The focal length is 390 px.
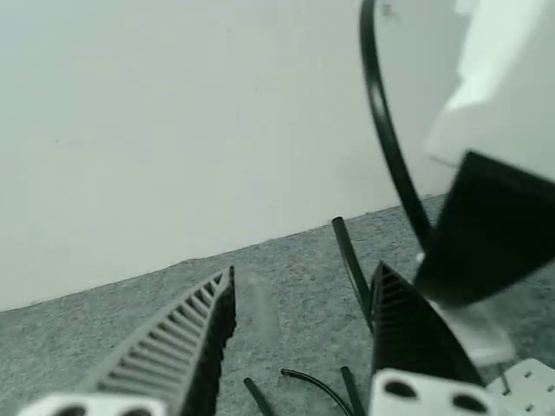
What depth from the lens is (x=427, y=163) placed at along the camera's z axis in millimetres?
477

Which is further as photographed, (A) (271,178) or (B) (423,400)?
(A) (271,178)

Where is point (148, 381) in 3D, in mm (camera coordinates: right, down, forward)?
(-27, 36, 83)

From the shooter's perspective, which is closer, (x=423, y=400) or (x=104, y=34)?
(x=423, y=400)

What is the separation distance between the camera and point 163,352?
9.2cm

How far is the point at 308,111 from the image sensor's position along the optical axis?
0.442m

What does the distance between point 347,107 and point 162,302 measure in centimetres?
29.5

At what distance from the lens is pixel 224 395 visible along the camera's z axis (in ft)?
0.930

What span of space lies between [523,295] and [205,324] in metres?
0.303

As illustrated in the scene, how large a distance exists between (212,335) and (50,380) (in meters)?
0.321

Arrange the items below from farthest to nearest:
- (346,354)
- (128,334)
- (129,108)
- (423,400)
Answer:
(129,108)
(128,334)
(346,354)
(423,400)

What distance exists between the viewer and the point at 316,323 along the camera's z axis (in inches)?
13.13

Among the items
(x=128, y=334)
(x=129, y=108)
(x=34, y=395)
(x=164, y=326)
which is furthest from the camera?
(x=129, y=108)

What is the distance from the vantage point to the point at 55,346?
1.258ft

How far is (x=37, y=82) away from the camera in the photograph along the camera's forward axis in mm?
404

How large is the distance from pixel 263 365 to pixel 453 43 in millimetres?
387

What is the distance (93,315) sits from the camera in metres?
0.419

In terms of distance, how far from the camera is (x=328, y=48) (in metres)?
0.421

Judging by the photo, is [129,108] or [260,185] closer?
[129,108]

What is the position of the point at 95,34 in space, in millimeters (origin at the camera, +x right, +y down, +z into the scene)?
(-181, -175, 394)

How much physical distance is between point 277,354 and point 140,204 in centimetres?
25.0

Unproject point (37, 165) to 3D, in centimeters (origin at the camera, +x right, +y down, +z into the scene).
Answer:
(-26.2, -4.7, 43.3)

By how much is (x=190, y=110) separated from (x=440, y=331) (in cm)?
38.4
